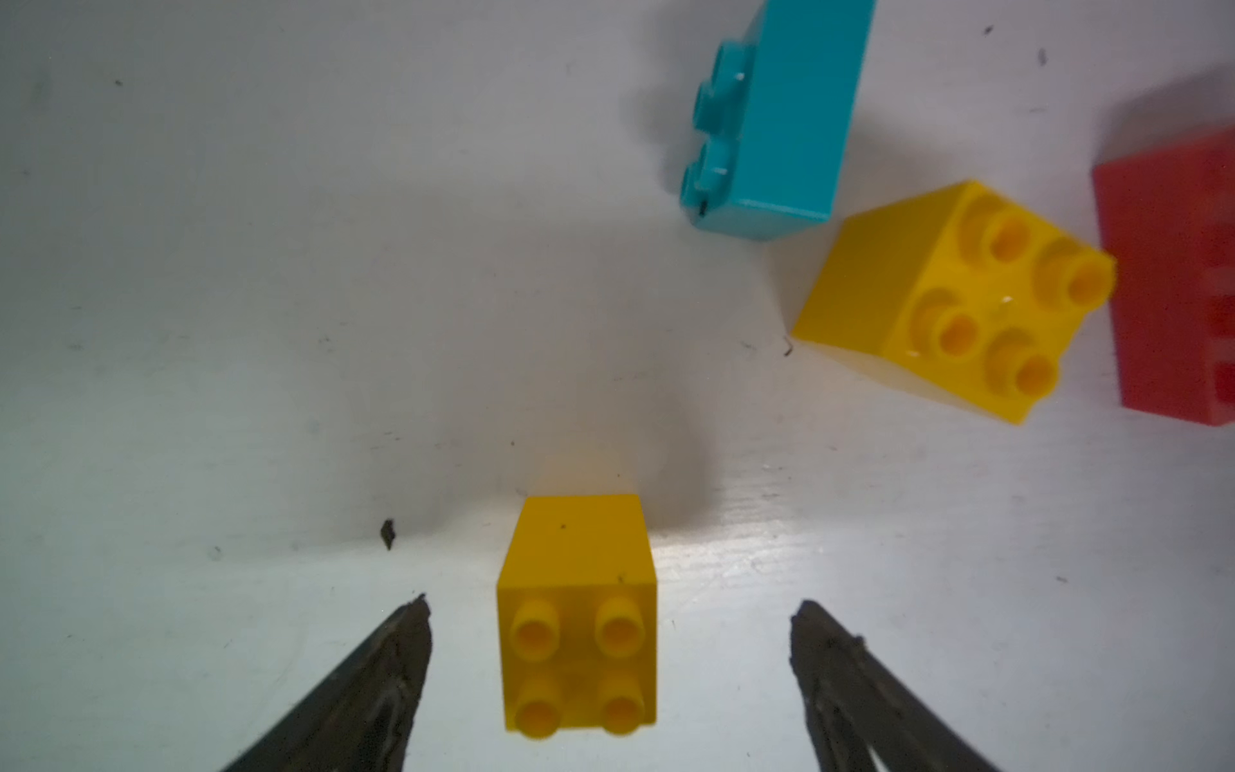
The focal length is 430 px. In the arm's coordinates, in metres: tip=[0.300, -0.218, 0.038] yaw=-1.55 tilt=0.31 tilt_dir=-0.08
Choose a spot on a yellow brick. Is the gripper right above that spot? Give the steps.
Yellow brick: pixel (576, 623)
Where the gripper would land: (611, 625)
Offset right in the picture ≈ -0.007 m
Offset up in the picture ≈ 0.008 m
Picture right, in the arm's axes = (cos(yaw), sin(yaw)) = (cos(-1.55), sin(-1.55)) = (0.021, -1.000)
Picture up, in the arm's axes = (-sin(yaw), cos(yaw)) = (1.000, 0.021)
Move = offset right * picture right + offset up * picture up = -0.007 * (0.021, -1.000) + 0.008 * (1.000, 0.021) = (0.008, 0.007) m
Target = tip + move = (0.300, -0.218) + (0.008, 0.007) = (0.308, -0.211) m
Length of the move = sqrt(0.008^2 + 0.007^2) = 0.011 m
Lined up (within 0.02 m)? 0.011 < 0.02, so yes
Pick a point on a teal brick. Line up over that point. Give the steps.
Teal brick: pixel (774, 121)
Where the gripper would land: (611, 625)
Offset right in the picture ≈ 0.030 m
Offset up in the picture ≈ 0.096 m
Picture right, in the arm's axes = (cos(yaw), sin(yaw)) = (cos(-1.55), sin(-1.55)) = (0.021, -1.000)
Picture up, in the arm's axes = (-sin(yaw), cos(yaw)) = (1.000, 0.021)
Move = offset right * picture right + offset up * picture up = 0.030 * (0.021, -1.000) + 0.096 * (1.000, 0.021) = (0.097, -0.028) m
Target = tip + move = (0.300, -0.218) + (0.097, -0.028) = (0.397, -0.246) m
Length of the move = sqrt(0.097^2 + (-0.028)^2) = 0.101 m
Lined up before the move (within 0.02 m)? 0.101 >= 0.02, so no
